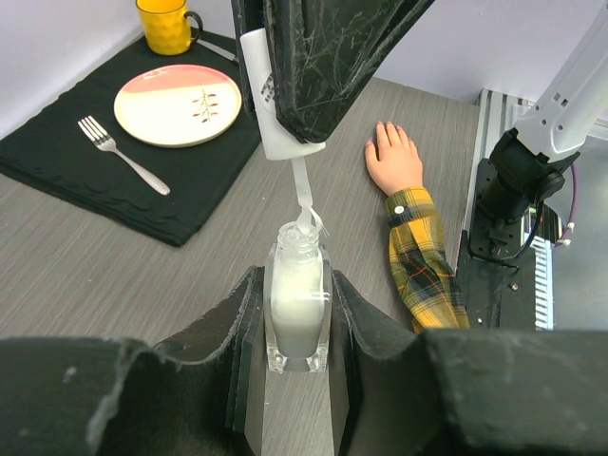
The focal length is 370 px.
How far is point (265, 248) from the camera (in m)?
0.50
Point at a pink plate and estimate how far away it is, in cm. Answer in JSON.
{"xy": [176, 104], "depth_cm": 63.0}
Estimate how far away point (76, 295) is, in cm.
44.7
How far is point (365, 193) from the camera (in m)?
0.57
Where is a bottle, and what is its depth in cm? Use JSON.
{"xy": [298, 270], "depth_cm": 11.3}
